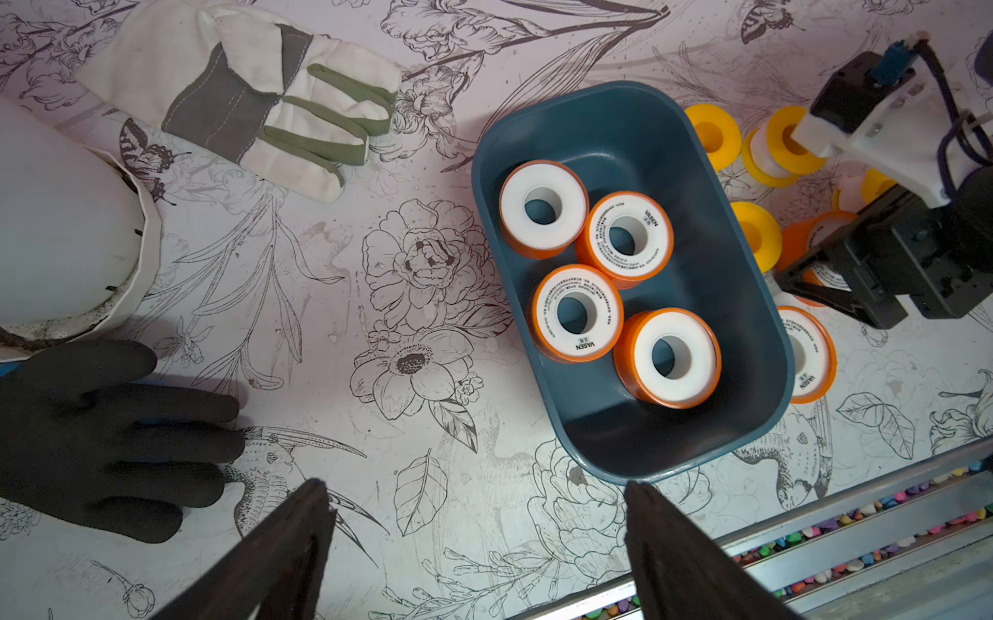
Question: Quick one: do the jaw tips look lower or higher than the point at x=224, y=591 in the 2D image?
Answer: higher

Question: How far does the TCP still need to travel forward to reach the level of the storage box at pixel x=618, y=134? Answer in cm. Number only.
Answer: 25.9

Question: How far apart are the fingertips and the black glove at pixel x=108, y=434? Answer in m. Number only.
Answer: 0.297

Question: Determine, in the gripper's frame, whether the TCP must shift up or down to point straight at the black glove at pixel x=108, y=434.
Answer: down

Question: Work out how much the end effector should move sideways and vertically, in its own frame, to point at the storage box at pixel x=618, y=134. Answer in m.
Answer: 0.116 to the right / 0.076 up

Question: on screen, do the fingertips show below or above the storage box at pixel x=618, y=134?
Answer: below

